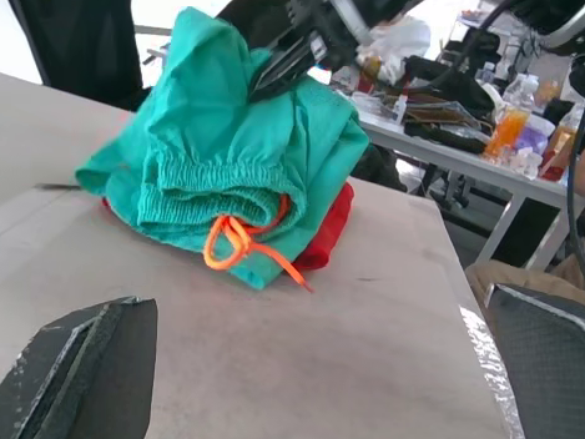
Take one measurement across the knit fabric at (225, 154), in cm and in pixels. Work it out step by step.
Actual size ≈ 14.8 cm
Endpoints: (143, 102), (324, 218)
Apparent size = √((324 − 143)² + (218 − 102)²) = 215 px
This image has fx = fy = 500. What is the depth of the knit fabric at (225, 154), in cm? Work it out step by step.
Distance from the camera = focal length × actual size / apparent size = 500 × 14.8 / 215 = 34.4 cm
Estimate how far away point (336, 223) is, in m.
0.444
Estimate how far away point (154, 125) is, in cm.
30.9
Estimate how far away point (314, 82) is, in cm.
36.6
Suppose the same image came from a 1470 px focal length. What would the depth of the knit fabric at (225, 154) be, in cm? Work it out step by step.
Distance from the camera = focal length × actual size / apparent size = 1470 × 14.8 / 215 = 101.2 cm
